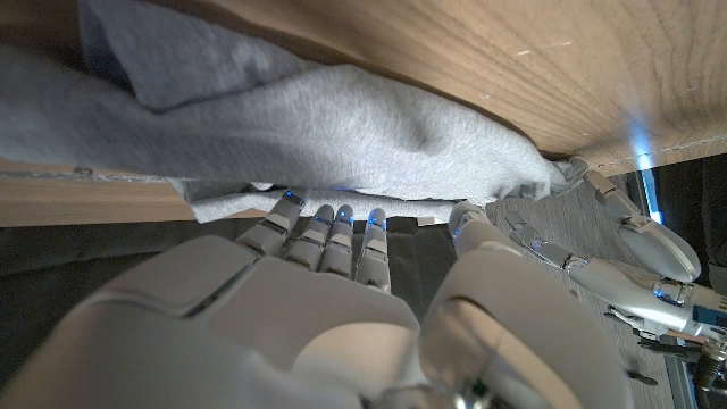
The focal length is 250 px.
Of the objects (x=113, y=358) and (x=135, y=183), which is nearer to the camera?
(x=113, y=358)

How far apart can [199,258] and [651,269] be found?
1.277ft

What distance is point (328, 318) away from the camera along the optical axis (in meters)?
0.062

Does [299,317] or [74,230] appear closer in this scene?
[299,317]

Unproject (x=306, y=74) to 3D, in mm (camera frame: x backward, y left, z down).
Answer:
(-97, 20, -49)

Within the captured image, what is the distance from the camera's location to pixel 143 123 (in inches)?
3.40

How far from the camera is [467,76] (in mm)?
129

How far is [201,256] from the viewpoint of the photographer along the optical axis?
0.068 m

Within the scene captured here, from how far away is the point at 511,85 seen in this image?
14.4cm

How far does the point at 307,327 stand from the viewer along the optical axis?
60 mm

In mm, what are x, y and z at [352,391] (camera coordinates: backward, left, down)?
(-54, 1, 36)

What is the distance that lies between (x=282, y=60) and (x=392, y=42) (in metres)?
0.044

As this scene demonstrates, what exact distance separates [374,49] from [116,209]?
37.2 centimetres

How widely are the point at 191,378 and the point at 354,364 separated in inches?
1.26

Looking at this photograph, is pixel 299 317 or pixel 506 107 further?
pixel 506 107

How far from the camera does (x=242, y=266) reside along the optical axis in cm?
7.0

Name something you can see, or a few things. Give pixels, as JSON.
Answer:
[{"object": "shorts", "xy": [340, 125]}]

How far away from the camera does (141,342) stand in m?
0.049
